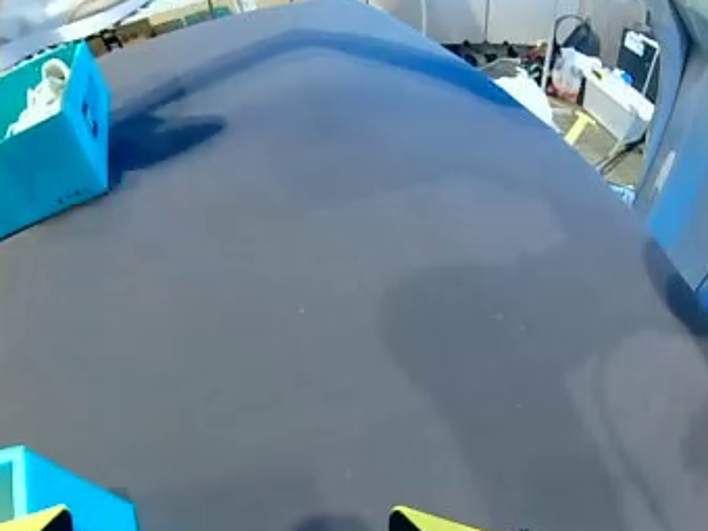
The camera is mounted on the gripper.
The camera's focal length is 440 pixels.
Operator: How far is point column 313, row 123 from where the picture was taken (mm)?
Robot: 598 millimetres
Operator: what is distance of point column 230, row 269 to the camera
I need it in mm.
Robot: 424 millimetres
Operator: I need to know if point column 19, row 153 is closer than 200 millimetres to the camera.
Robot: No
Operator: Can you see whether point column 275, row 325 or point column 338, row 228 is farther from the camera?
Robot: Point column 338, row 228
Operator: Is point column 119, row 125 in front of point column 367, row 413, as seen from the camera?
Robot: No
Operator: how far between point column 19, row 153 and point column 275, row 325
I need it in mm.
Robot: 382 millimetres
